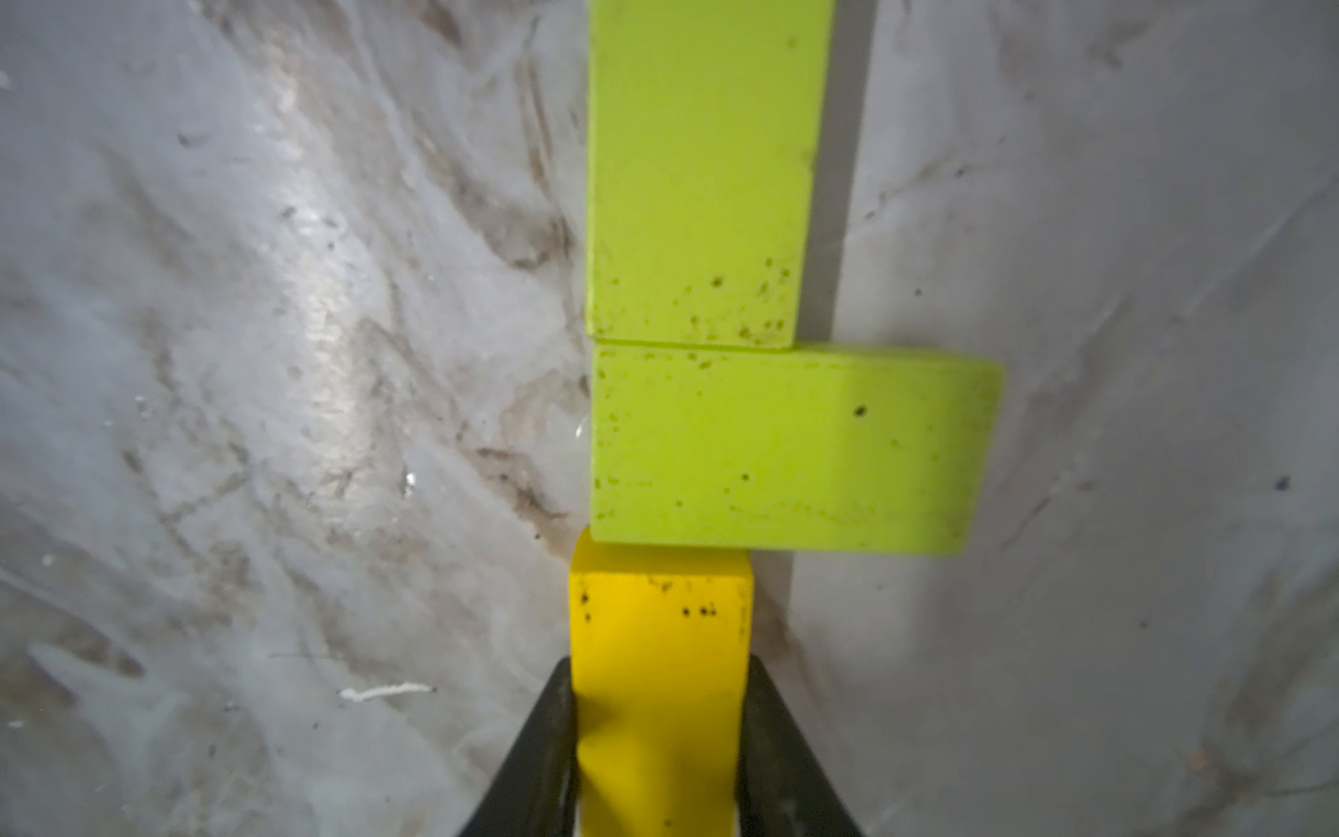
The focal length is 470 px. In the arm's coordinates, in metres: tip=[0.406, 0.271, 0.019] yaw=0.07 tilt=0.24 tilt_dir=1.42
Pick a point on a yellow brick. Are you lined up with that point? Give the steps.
Yellow brick: pixel (661, 622)
Spot straight below the gripper: (662, 682)
Offset right in the image ~ -0.001 m
Offset up in the image ~ 0.022 m
Image right, in the arm's axes = (cos(yaw), sin(yaw)) = (cos(0.07), sin(0.07)) = (0.998, 0.070)
Image up, in the arm's axes = (-sin(yaw), cos(yaw)) = (-0.070, 0.998)
Move = offset right * image right + offset up * image up = -0.001 * (0.998, 0.070) + 0.022 * (-0.070, 0.998) = (-0.003, 0.022) m
Target = tip + move = (0.406, 0.271) + (-0.003, 0.022) = (0.403, 0.293) m
Length of the move = sqrt((-0.003)**2 + 0.022**2) = 0.022 m
Lined up (within 0.02 m)? 0.022 >= 0.02, so no
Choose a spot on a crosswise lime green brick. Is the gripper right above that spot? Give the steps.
Crosswise lime green brick: pixel (788, 449)
Spot straight below the gripper: (662, 682)
Offset right in the image ~ 0.017 m
Offset up in the image ~ 0.050 m
Image right, in the arm's axes = (cos(yaw), sin(yaw)) = (cos(0.07), sin(0.07)) = (0.998, 0.070)
Image up, in the arm's axes = (-sin(yaw), cos(yaw)) = (-0.070, 0.998)
Move = offset right * image right + offset up * image up = 0.017 * (0.998, 0.070) + 0.050 * (-0.070, 0.998) = (0.013, 0.051) m
Target = tip + move = (0.406, 0.271) + (0.013, 0.051) = (0.419, 0.322) m
Length of the move = sqrt(0.013**2 + 0.051**2) = 0.053 m
Lined up (within 0.02 m)? 0.053 >= 0.02, so no
